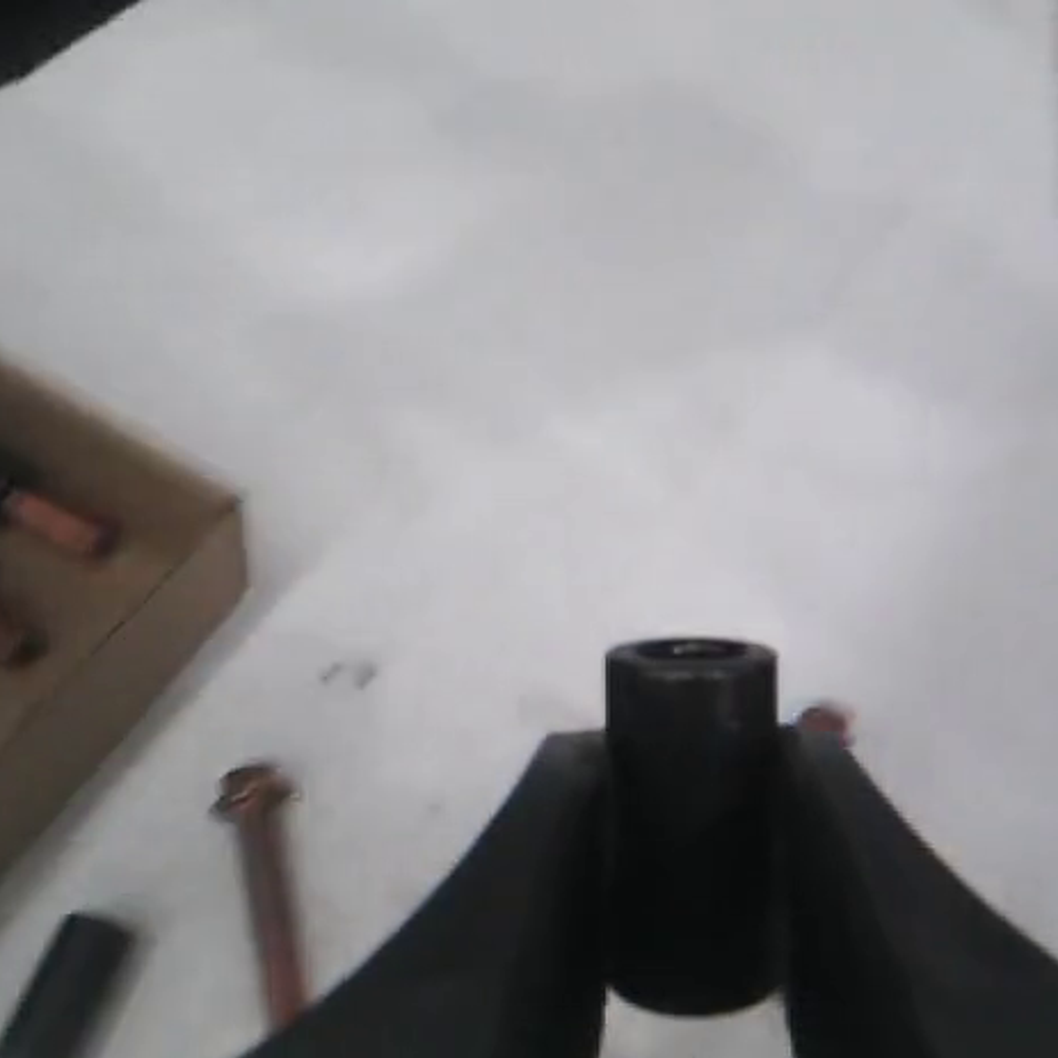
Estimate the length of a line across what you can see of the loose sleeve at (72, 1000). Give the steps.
True size ≈ 2.1 cm
Edge pixels: (31, 979), (104, 1017)
Size in the image = √((104 - 31)² + (1017 - 979)²) = 82 px
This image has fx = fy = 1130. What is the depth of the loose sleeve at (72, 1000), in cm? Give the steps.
Depth = focal length × true size / size in the image = 1130 × 2.1 / 82 = 28.9 cm
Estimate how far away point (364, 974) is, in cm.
7.4
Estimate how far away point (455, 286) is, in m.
0.526
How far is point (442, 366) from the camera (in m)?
0.489
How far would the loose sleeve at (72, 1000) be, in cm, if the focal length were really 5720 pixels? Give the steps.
Depth = focal length × true size / size in the image = 5720 × 2.1 / 82 = 146.5 cm
